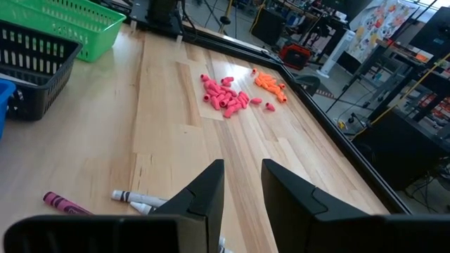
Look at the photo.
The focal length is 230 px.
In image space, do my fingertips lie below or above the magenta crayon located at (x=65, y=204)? above
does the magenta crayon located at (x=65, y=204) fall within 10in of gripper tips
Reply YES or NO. YES
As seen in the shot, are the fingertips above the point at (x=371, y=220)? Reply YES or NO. YES
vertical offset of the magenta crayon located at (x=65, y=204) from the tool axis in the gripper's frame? 2.5in down
